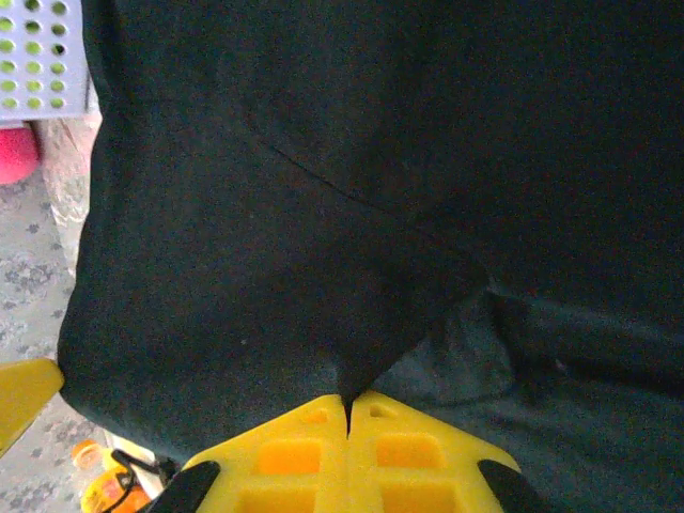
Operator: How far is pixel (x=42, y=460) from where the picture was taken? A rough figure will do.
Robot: approximately 0.54 m
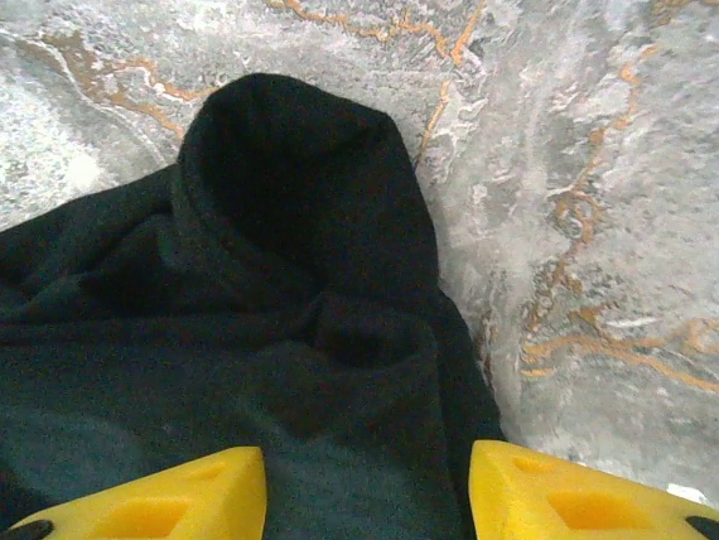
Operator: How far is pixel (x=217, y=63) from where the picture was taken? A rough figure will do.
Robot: approximately 0.13 m
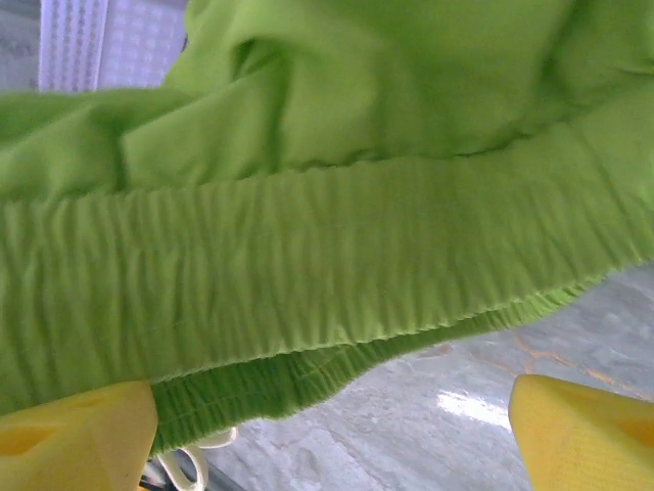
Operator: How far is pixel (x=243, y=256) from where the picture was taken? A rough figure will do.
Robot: approximately 0.09 m
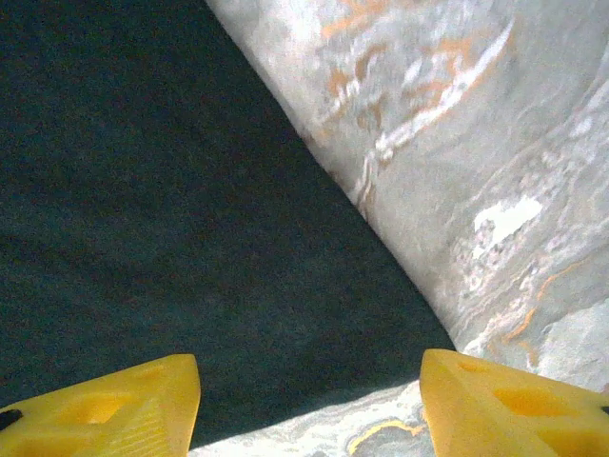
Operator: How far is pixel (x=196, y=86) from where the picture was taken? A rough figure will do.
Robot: approximately 0.10 m
